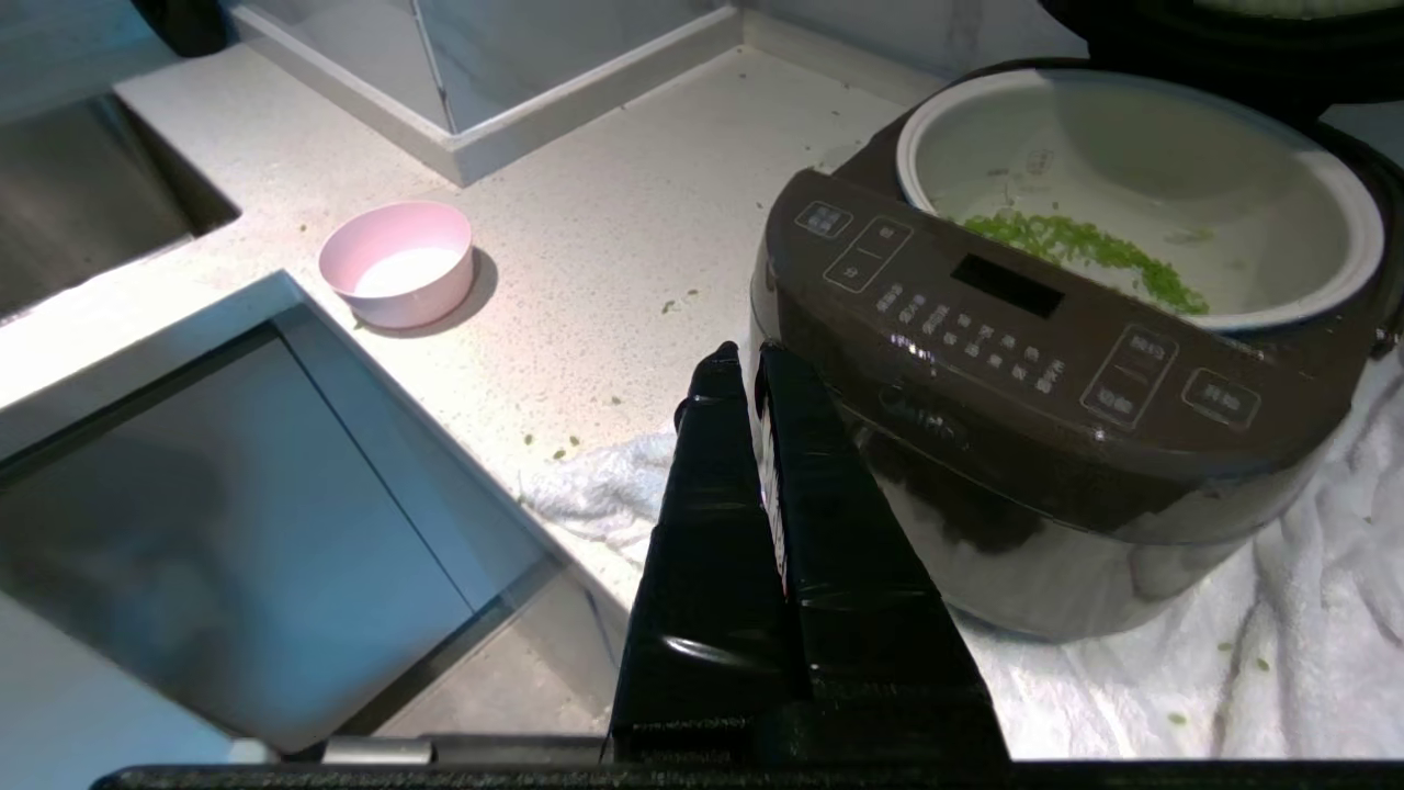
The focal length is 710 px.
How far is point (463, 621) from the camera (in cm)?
116.6
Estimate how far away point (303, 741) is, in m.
1.032
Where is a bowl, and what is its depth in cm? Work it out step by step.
Location: (397, 261)
Opposite edges: (319, 267), (472, 262)
Size in pixels = √((472 - 319)² + (267 - 262)²) = 153 px
Actual size ≈ 12.0 cm
Distance from the camera = focal length × actual size / size in pixels = 710 × 12.0 / 153 = 55.7 cm
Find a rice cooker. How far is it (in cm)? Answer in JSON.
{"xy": [1094, 387], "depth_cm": 24.8}
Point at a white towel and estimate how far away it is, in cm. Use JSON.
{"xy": [1259, 673], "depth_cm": 35.6}
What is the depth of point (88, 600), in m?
0.657
